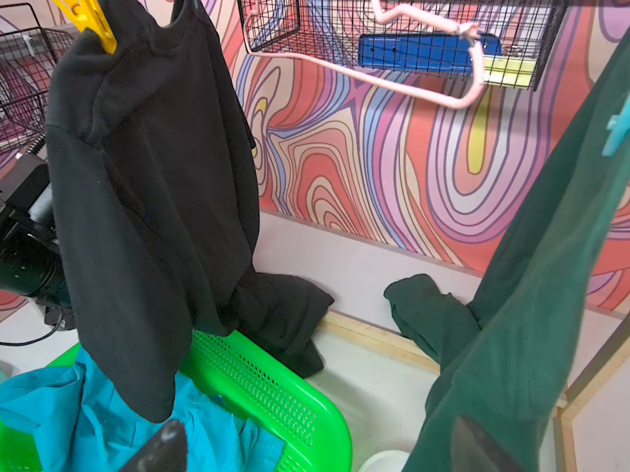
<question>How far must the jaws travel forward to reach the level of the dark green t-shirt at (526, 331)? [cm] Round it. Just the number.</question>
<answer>5</answer>
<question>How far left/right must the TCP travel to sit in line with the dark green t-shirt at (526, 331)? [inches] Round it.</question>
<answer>right: 3</answer>
